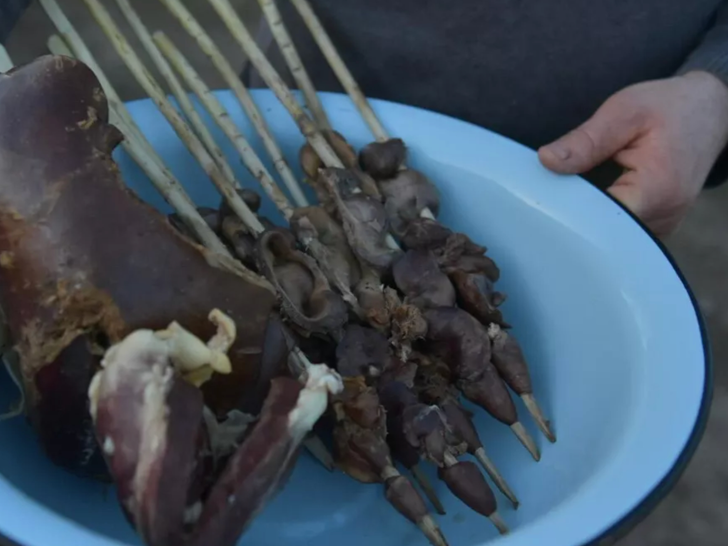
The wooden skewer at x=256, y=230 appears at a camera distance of 80.9 cm.
